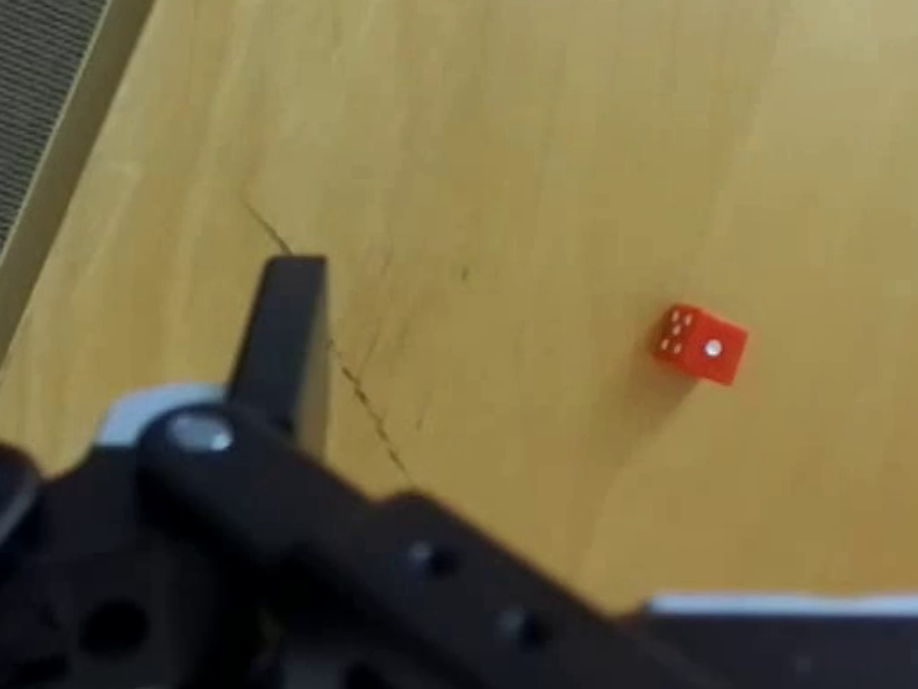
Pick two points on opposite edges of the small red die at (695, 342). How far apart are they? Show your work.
Physical size ~ 2.2 cm
Opposite edges: (658, 328), (741, 361)
Size in pixels = sqrt((741 - 658)**2 + (361 - 328)**2) = 89 px
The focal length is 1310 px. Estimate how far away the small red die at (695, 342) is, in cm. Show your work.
Distance from the camera = focal length * physical size / size in pixels = 1310 * 2.2 / 89 = 32.4 cm
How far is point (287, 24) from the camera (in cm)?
30.3
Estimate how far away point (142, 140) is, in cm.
29.5
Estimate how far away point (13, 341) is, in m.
0.29
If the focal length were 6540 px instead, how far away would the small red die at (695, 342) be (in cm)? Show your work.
Distance from the camera = focal length * physical size / size in pixels = 6540 * 2.2 / 89 = 161.7 cm
